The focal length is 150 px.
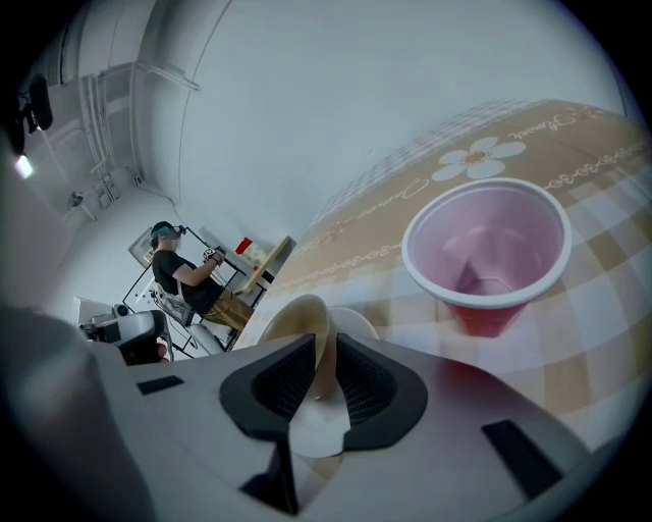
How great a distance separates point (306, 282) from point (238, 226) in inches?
64.89

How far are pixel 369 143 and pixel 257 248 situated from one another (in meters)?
1.283

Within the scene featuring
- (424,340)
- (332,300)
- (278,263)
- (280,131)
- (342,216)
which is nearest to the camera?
(424,340)

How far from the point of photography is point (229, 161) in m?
1.001

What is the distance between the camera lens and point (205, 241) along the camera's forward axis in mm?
1996

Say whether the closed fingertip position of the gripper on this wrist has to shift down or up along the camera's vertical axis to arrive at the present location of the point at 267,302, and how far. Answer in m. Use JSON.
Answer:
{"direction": "down", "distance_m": 0.073}

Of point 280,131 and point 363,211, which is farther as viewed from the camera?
point 280,131

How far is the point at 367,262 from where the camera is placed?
0.223 metres

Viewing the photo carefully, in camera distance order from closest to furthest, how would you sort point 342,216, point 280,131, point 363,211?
point 363,211, point 342,216, point 280,131

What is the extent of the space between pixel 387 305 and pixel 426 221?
10.0cm

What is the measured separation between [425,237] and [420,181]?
0.898ft

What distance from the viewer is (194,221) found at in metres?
1.920

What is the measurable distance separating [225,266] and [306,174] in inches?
70.29

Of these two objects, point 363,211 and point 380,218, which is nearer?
point 380,218

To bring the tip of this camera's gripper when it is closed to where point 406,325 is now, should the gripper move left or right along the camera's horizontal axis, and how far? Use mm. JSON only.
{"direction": "right", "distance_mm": 81}

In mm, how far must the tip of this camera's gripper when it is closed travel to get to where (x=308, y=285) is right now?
205

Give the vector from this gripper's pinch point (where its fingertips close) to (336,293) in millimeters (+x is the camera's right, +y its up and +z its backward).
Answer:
(27, 2, -119)

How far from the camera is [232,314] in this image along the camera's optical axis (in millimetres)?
1098

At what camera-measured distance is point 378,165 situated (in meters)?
0.617

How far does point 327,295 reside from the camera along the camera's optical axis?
239mm

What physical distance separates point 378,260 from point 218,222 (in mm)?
2104

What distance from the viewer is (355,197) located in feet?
1.686

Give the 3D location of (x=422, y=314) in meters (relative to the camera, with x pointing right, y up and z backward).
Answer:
(0.086, -0.048, -0.116)

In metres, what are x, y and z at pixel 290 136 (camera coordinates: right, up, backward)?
(-0.193, 0.729, -0.750)

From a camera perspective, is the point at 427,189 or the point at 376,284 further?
the point at 427,189

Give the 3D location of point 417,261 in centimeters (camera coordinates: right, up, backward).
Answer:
(4.6, -0.1, -6.8)

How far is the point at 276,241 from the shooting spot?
1.561 meters
